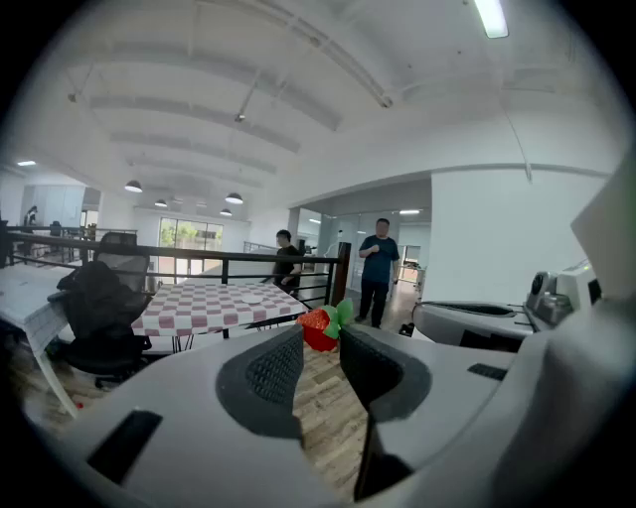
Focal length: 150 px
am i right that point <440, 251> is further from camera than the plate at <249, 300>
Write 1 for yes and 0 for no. 1
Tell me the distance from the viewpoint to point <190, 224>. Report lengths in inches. 197.0 inches
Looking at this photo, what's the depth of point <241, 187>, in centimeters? 534.2 centimeters
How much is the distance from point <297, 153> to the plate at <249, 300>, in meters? 3.930 meters
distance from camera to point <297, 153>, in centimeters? 353.7 centimeters
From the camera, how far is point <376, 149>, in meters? 1.912 meters
